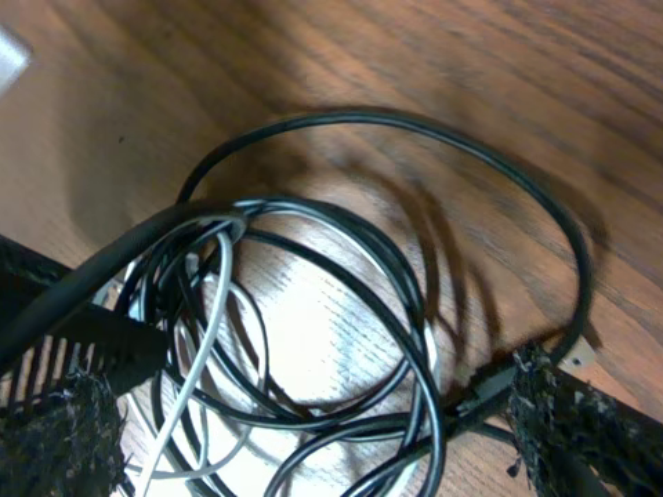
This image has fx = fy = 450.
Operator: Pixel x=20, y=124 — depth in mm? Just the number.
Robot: 213
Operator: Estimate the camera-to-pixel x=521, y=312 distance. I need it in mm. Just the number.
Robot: 160
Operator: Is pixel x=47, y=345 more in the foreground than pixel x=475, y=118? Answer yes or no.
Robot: yes
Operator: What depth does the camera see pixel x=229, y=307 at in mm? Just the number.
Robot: 192
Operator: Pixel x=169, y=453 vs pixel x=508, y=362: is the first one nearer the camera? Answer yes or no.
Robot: no
